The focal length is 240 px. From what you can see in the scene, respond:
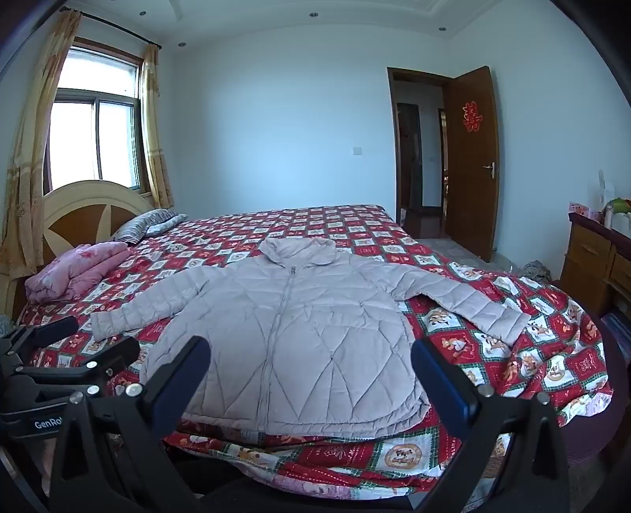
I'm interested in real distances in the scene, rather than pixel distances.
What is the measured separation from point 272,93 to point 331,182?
1.21 meters

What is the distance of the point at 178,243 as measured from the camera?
117.1 centimetres

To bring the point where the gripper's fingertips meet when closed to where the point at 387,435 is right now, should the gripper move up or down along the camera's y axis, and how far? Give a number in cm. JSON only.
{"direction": "down", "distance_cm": 18.7}

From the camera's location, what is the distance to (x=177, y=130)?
7.210ft

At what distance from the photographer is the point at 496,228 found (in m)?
1.85

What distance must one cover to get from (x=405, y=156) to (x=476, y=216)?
2138 millimetres

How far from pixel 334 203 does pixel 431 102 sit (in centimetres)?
305.9

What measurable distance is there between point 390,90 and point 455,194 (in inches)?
56.69

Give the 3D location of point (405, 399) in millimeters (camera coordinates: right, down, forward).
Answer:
(133, 180, 279)

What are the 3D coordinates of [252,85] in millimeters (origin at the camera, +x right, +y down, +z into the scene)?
(-609, -2012, 2021)

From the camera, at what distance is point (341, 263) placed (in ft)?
2.33

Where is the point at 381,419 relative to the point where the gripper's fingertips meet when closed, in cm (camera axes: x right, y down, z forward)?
(9.7, 16.4, 13.9)

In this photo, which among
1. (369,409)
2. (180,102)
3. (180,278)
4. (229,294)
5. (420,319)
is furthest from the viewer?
(180,102)

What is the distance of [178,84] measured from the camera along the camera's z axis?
1939mm

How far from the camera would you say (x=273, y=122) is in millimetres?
2219

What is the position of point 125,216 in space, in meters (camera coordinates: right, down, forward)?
(-1.493, -0.427, 1.513)

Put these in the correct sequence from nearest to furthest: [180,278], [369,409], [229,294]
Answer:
[369,409] < [229,294] < [180,278]

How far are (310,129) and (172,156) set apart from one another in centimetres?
164.3

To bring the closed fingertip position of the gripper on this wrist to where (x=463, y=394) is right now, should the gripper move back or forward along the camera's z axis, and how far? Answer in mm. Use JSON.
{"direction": "back", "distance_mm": 63}

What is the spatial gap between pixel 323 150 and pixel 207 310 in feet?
7.59

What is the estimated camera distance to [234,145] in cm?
231.4

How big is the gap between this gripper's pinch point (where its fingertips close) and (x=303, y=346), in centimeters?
28.0

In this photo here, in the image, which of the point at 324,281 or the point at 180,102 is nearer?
the point at 324,281

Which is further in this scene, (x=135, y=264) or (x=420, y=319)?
(x=135, y=264)

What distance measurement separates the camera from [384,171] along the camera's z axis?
2404 mm

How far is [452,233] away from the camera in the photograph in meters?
2.63

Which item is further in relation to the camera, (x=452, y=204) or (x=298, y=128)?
(x=452, y=204)
